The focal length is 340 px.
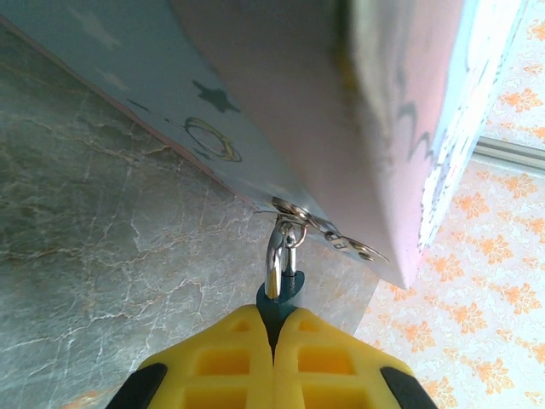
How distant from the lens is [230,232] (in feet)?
0.49

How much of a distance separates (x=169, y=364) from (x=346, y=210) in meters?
0.05

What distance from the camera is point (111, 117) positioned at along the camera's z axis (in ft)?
0.28

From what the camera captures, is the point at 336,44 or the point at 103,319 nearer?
the point at 336,44

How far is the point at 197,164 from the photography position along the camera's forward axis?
11.2 centimetres

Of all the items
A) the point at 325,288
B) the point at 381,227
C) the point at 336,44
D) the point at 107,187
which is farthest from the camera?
the point at 325,288

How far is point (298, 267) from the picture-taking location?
0.773 ft

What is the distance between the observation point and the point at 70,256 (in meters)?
0.09

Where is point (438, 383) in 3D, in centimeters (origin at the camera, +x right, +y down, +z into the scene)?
(29.6, 31.1, 57.7)

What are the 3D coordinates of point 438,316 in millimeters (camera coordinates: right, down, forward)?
(316, 207, 618)

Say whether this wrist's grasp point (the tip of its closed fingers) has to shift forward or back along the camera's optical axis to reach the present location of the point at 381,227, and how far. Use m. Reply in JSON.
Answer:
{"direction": "back", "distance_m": 0.022}

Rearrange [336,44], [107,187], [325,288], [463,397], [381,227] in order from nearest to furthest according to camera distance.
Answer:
[336,44] < [381,227] < [107,187] < [325,288] < [463,397]

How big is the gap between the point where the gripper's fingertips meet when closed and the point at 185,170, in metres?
0.06

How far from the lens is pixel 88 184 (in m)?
0.09

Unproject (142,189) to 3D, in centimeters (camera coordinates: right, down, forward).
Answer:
(-3.8, -0.5, 10.2)

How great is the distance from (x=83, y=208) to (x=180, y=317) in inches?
2.84

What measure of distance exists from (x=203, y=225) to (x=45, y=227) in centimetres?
5.8

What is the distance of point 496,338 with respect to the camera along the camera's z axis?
1.888 ft

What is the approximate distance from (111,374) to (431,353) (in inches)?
24.72

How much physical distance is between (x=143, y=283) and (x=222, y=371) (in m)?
0.06

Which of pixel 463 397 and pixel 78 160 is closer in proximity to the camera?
pixel 78 160

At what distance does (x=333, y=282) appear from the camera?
1.088 feet

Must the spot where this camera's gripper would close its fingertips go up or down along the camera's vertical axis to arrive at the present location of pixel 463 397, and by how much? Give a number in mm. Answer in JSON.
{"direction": "down", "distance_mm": 289}

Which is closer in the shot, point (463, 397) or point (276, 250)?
point (276, 250)

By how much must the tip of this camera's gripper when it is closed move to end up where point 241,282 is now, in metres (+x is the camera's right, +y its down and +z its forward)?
(-0.015, 0.006, 0.082)

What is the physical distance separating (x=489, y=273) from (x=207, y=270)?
65.3 centimetres

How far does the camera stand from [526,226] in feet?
2.06
